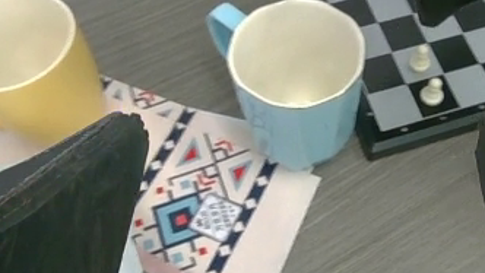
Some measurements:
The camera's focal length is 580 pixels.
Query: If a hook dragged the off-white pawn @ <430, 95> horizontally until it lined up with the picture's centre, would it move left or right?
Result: left
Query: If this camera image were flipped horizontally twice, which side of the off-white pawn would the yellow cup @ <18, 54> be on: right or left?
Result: left
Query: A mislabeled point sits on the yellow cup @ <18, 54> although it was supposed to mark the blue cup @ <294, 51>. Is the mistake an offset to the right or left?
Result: left
